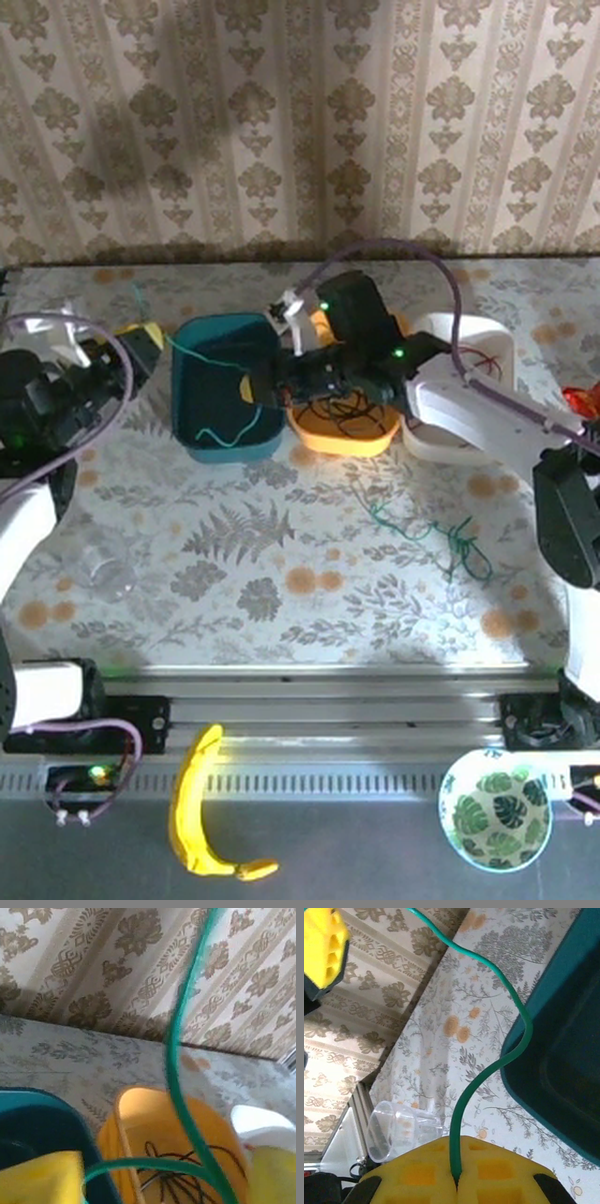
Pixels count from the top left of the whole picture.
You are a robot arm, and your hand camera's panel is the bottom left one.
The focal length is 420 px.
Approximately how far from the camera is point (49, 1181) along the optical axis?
0.260 ft

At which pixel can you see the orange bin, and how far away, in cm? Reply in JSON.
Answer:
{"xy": [133, 1123], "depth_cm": 48.3}

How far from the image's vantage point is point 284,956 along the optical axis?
2.242 ft

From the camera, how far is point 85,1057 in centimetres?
55.0

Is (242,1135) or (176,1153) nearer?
(176,1153)

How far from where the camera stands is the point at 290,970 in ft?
2.354

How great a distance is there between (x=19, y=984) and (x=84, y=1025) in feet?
0.411

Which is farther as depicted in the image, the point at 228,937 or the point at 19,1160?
the point at 228,937

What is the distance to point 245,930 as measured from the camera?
602 millimetres

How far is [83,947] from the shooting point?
50.9cm

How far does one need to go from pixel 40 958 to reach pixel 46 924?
0.047 meters

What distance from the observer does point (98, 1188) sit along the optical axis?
0.349 meters

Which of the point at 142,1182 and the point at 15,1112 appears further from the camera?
the point at 142,1182

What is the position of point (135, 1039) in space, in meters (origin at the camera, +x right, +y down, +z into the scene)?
(-0.019, -0.027, 0.653)

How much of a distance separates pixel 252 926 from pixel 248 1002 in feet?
0.559

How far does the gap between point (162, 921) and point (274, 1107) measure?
40.9cm

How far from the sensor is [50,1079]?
48.6 centimetres

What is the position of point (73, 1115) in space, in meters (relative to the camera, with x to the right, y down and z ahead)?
(-0.065, 0.051, 0.372)
